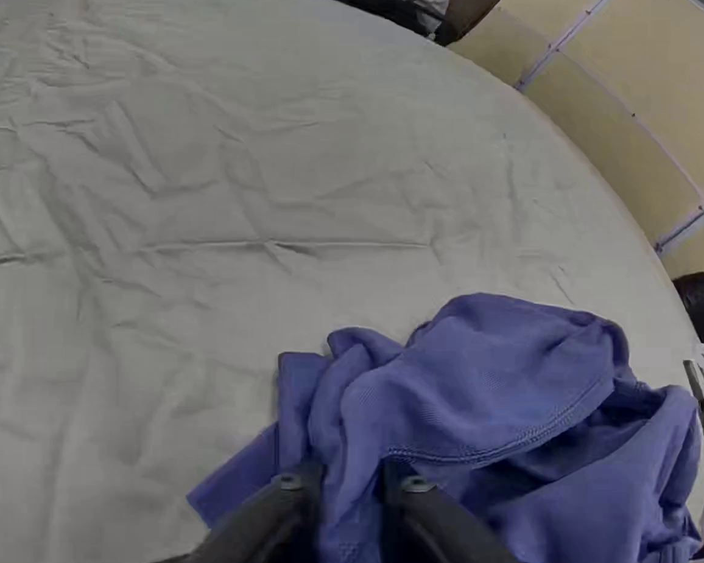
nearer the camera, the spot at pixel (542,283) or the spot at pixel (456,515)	The spot at pixel (456,515).
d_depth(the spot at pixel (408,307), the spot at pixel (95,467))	10.6 cm.
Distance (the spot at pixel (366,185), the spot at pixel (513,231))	16.2 cm.
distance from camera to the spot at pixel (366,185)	24.4 cm.
